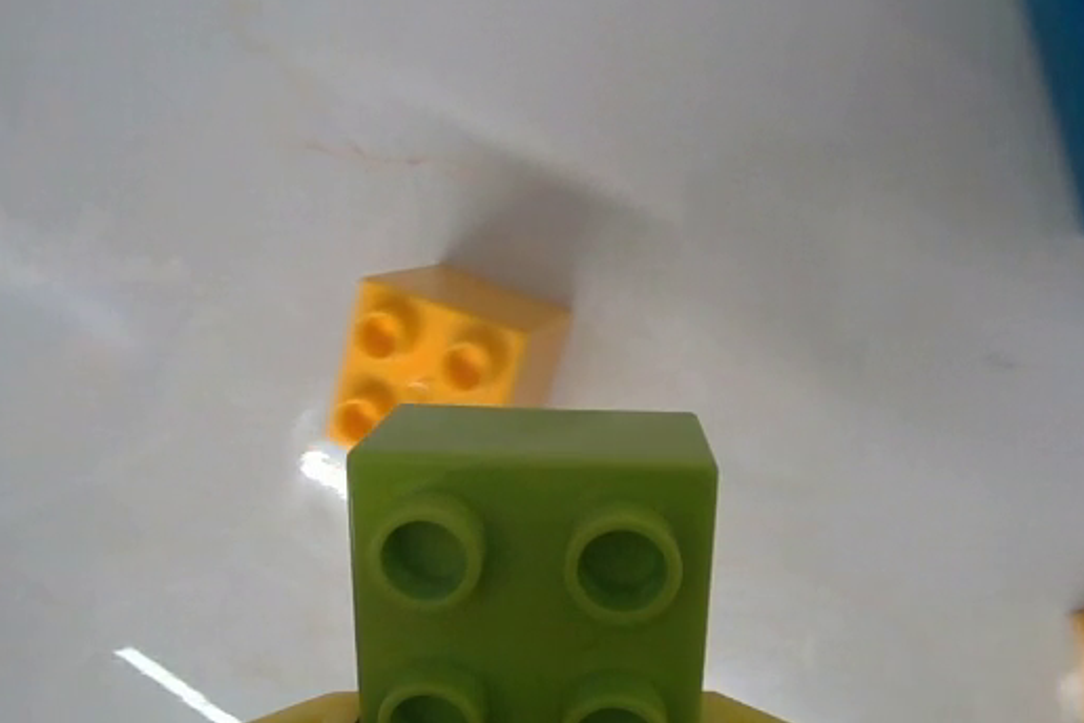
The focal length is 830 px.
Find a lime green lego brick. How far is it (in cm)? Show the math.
Pixel: (530, 543)
Opposite edges: (358, 673), (700, 673)
Size in pixels = 700 − 358 = 342 px
Physical size ≈ 3.2 cm
Distance = focal length × physical size ÷ size in pixels = 830 × 3.2 ÷ 342 = 7.8 cm
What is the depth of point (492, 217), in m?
0.173
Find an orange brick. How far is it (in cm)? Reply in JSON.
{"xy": [446, 337], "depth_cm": 14.3}
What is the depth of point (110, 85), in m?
0.189
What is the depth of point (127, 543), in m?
0.223
